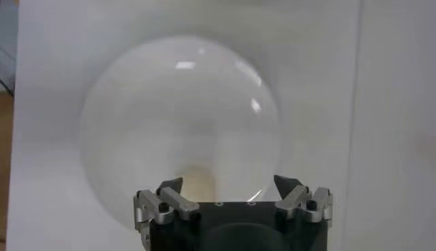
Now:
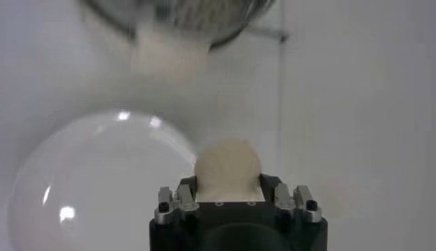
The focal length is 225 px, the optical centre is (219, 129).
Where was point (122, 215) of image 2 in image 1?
[187, 161]
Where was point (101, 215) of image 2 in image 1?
[166, 158]
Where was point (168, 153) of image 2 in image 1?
[237, 96]
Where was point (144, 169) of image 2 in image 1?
[211, 112]
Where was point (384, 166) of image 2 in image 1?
out of view
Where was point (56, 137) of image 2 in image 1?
[123, 65]
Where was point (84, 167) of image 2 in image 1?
[150, 103]
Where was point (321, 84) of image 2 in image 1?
[405, 33]
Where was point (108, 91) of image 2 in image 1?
[175, 22]
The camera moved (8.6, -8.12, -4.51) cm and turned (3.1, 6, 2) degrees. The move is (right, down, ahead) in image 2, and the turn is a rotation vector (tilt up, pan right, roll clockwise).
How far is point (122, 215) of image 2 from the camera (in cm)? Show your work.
In image 1: (187, 161)
Lens distortion: small
Corrected for the turn = (187, 161) rotated by (-3.1, -6, -2) degrees = (163, 176)
Parallax in x = 163 - 122 = 41 px
Pixels from centre = 163 - 219 = -56 px
Depth = (focal length * move right - pixels from centre * move ahead) / parallax = (225 * 8.6 - (-56) * (-4.51)) / 41 = (1935 - 252.56) / 41 = 1682.44 / 41 = 41.0 cm
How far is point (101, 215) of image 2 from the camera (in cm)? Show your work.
In image 1: (166, 158)
Lens distortion: small
Corrected for the turn = (166, 158) rotated by (-3.1, -6, -2) degrees = (141, 174)
Parallax in y = 174 - 215 = -41 px
Pixels from centre = 174 - 129 = 45 px
Depth = (focal length * move down - pixels from centre * move ahead) / parallax = (225 * (-8.12) - 45 * (-4.51)) / (-41) = (-1827 - (-202.95)) / (-41) = -1624.05 / (-41) = 39.6 cm
